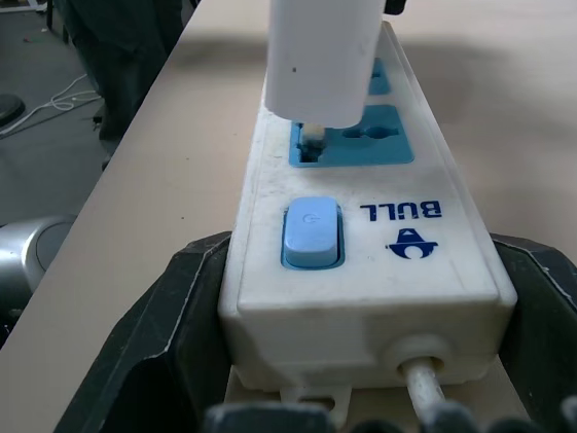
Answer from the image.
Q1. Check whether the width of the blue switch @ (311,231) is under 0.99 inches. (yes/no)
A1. Yes

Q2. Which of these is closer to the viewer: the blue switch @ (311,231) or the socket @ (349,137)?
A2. The blue switch

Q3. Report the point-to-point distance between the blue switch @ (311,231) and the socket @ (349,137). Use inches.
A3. 1.6 inches

